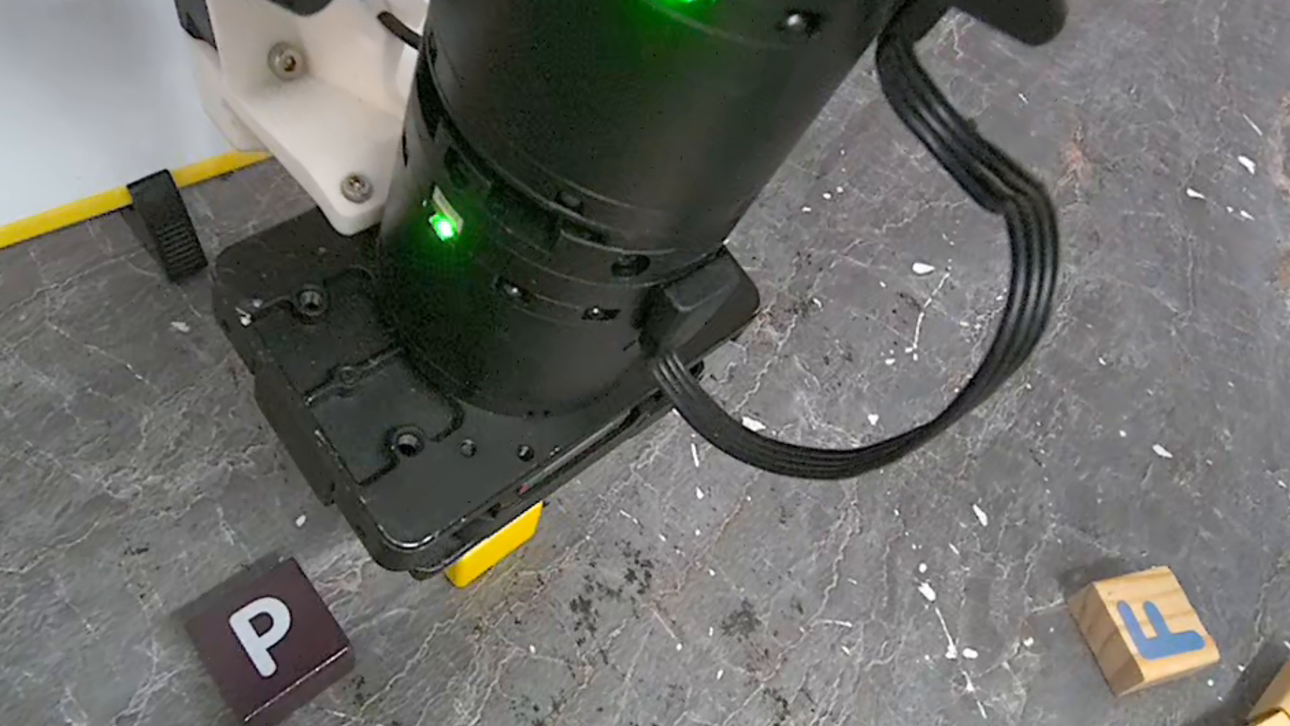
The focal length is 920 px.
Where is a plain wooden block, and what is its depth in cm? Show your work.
Pixel: (1149, 640)
Edge pixels: (1093, 652), (1190, 607)
Size in the image = √((1190 − 1093)² + (652 − 607)²) = 107 px
Physical size ≈ 3.3 cm
Depth = focal length × physical size / size in the image = 920 × 3.3 / 107 = 28.4 cm
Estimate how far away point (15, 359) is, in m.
0.269
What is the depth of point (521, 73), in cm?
11.4
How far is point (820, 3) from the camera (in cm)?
10.0
